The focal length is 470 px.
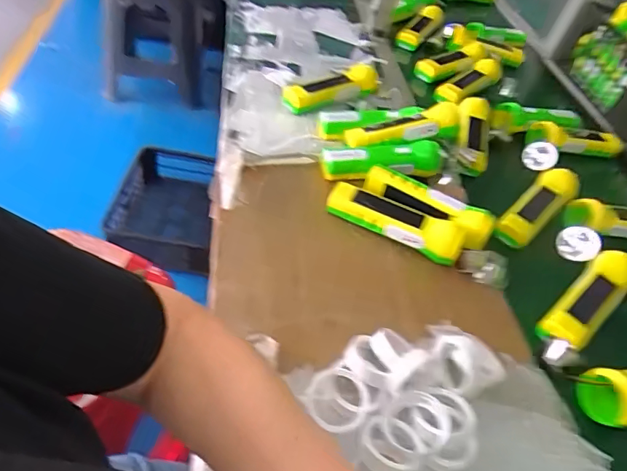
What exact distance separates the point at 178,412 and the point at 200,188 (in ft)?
3.894

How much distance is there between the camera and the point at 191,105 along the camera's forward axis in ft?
5.118

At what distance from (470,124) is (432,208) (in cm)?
24.4

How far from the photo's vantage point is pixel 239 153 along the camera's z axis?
55.5 cm

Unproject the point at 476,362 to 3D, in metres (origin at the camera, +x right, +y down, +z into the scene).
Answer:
(0.152, 0.119, 0.445)

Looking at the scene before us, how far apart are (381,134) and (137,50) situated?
1.263 metres

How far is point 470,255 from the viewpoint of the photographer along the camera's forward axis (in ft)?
1.745

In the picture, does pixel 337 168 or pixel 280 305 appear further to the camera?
pixel 337 168

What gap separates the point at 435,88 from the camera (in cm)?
80.2

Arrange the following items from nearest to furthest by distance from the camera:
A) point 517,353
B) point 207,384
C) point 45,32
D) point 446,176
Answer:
point 207,384, point 517,353, point 446,176, point 45,32

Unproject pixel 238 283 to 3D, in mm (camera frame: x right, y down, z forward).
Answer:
(-81, 51, 505)

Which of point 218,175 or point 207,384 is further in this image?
point 218,175

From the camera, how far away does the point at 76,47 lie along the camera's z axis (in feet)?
5.070

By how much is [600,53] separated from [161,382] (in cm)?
85.9

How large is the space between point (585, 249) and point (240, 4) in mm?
657

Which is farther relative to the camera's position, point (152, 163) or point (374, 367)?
point (152, 163)

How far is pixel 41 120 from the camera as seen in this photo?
5.472 ft

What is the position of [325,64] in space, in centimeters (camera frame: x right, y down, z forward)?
(2.0, -28.3, 76.3)

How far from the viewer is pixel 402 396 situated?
1.355 feet

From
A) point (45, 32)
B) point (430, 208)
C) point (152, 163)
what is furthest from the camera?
point (45, 32)

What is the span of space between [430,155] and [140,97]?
1.178 m

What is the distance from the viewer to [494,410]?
1.427ft

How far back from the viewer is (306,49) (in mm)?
789
